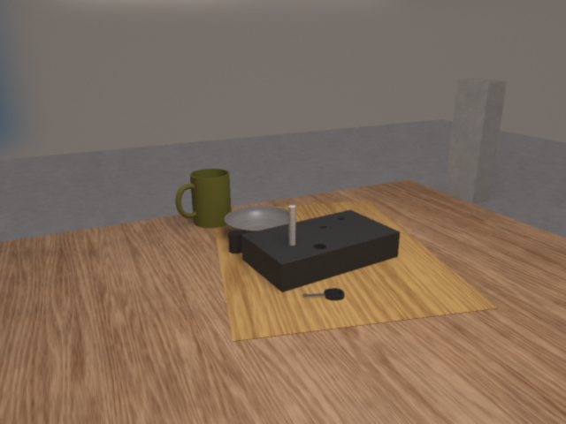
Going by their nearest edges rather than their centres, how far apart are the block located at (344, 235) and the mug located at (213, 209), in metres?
0.148 m.

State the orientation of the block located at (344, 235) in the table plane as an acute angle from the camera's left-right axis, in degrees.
31°.

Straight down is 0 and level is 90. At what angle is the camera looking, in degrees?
70°.

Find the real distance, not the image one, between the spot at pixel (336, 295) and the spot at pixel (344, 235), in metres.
0.122 m.

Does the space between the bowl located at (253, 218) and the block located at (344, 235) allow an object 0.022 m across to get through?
No.

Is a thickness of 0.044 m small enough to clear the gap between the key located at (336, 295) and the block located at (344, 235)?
No.

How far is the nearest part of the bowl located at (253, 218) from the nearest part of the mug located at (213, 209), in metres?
0.018 m.

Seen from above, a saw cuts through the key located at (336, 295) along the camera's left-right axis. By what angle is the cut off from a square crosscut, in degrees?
84°.

